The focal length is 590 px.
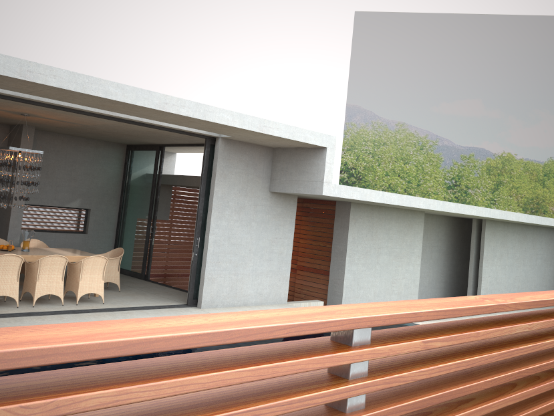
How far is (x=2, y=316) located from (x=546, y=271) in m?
20.0

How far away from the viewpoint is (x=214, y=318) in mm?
1343

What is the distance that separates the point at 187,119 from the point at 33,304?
3.93 meters

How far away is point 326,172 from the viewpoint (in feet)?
37.1

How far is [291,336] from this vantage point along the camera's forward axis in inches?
53.9

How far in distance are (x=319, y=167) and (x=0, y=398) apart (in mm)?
10544

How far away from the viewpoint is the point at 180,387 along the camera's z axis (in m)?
1.17

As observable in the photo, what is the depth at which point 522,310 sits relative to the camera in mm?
20643

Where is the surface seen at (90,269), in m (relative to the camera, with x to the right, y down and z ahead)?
(-3.25, 1.06, 10.56)

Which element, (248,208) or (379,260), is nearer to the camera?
(248,208)

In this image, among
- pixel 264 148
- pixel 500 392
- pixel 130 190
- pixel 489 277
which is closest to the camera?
pixel 500 392

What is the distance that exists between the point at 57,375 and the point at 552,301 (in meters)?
2.04

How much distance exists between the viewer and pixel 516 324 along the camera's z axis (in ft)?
7.30

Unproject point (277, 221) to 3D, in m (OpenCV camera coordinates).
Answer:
(0.02, 0.28, 12.58)

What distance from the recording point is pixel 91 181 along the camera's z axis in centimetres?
1478

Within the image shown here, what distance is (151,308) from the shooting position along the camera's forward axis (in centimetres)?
1082

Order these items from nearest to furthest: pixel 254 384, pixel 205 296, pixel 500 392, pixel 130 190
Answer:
pixel 254 384
pixel 500 392
pixel 205 296
pixel 130 190

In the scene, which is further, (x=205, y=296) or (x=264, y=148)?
(x=264, y=148)

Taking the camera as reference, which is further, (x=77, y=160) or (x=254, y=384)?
(x=77, y=160)

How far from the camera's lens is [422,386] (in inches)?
74.9

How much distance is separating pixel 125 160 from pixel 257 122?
643cm

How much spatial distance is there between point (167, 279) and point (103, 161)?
4.00 metres

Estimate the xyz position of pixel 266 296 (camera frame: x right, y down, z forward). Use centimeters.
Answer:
(-22, 183, 1251)
